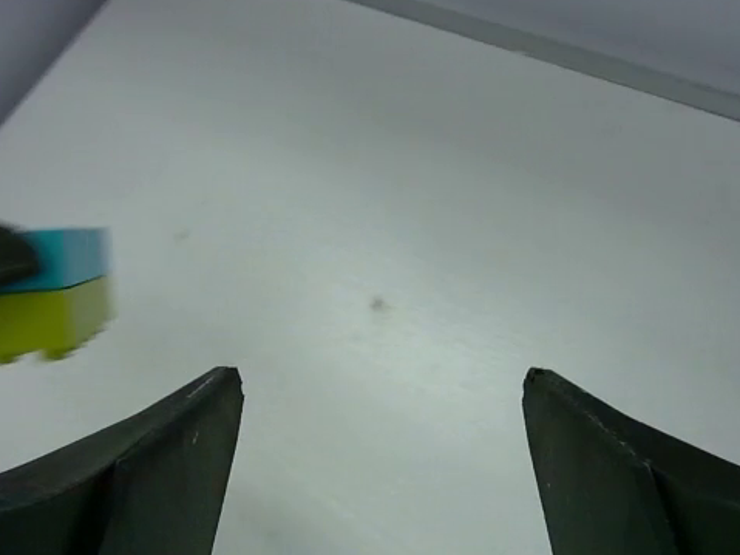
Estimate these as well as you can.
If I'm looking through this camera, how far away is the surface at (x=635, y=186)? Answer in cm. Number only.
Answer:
45.1
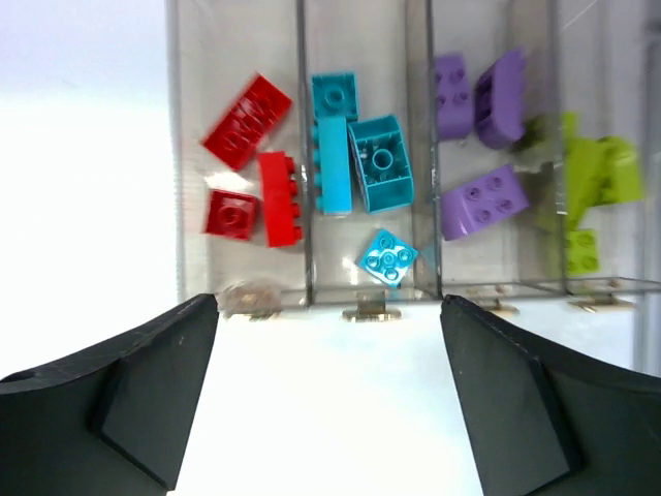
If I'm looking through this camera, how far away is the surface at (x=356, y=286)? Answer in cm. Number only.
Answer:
30.7
